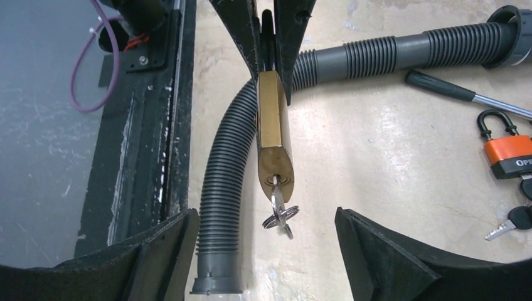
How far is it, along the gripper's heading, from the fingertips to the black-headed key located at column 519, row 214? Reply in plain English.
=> Counting only the direction the gripper points, the black-headed key located at column 519, row 214 is ahead of the jaw tips by 3.0 inches.
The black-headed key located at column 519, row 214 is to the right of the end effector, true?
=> Yes.
